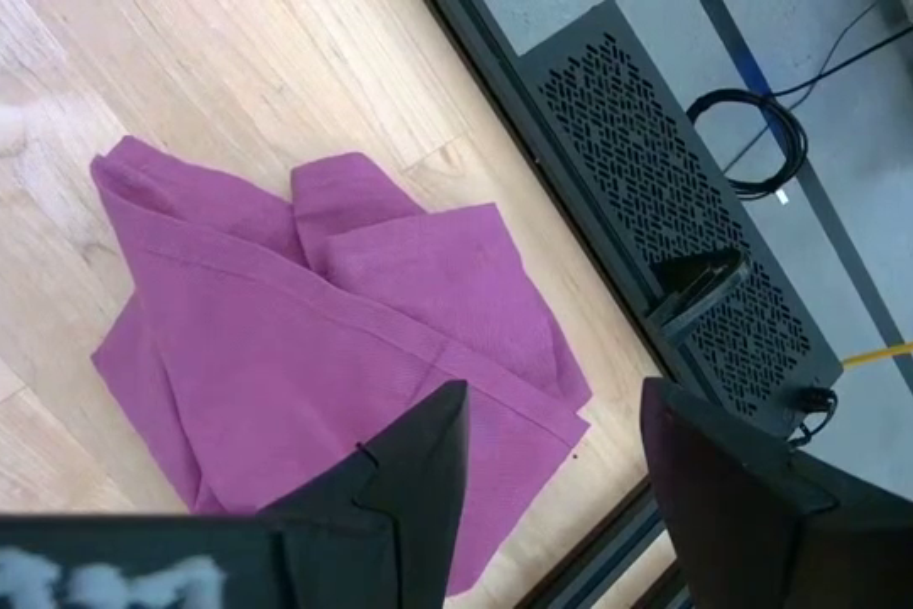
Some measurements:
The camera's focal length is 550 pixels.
Operator: Fingertips: closer than 4in to the purple-magenta cloth at 296,322?
Robot: Nope
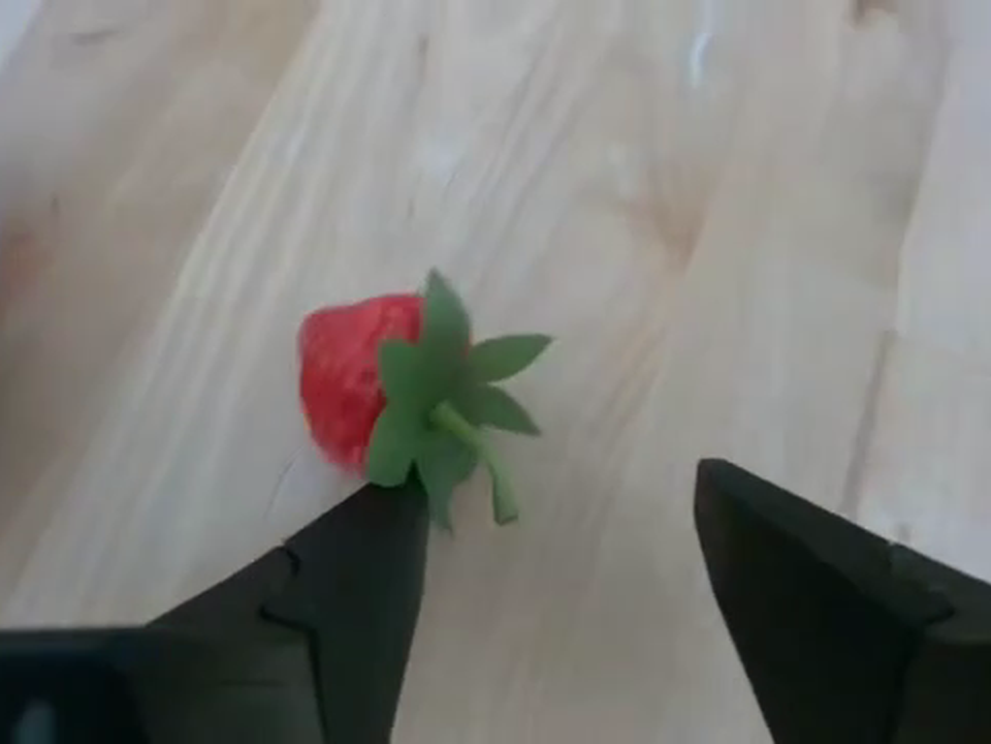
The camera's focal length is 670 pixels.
Operator: Fingertips: closer than 1.7in to the green leafy cap at 428,377?
Robot: Yep
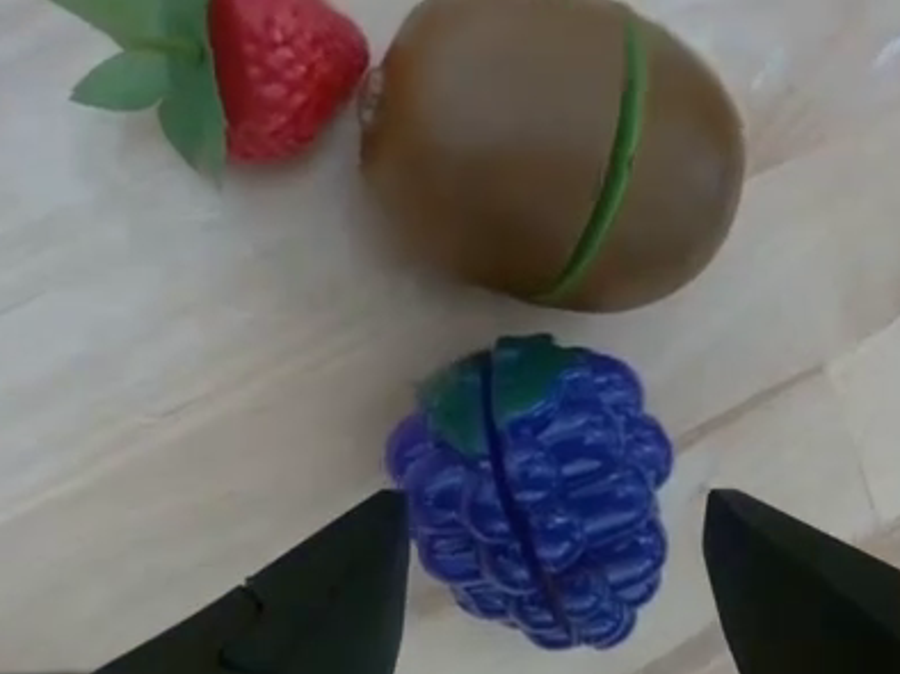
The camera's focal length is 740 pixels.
Operator: Fingertips: closer than 2in to the red strawberry at 275,67?
Robot: Nope
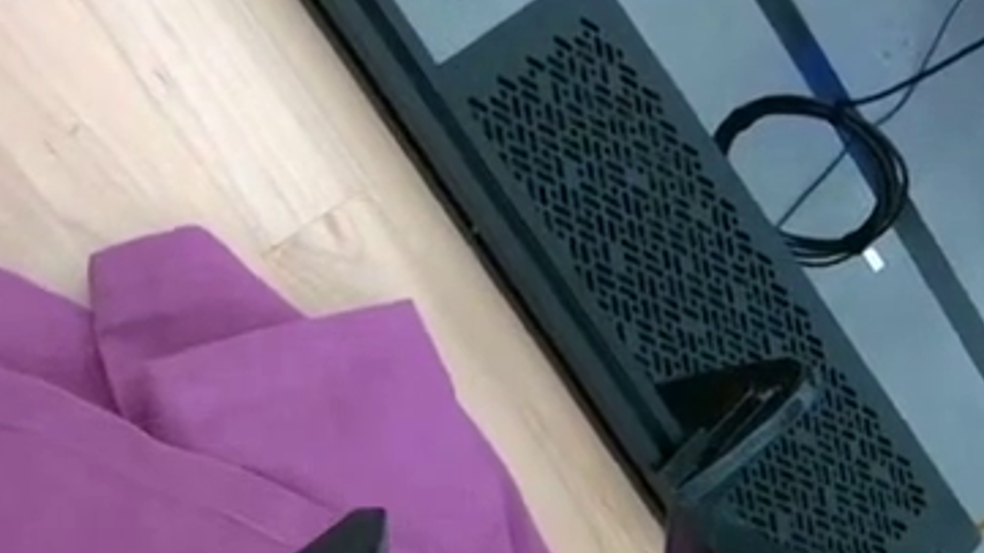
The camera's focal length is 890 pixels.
Operator: Fingertips: closer than 4.9in to the magenta cloth at 140,483?
Robot: Nope
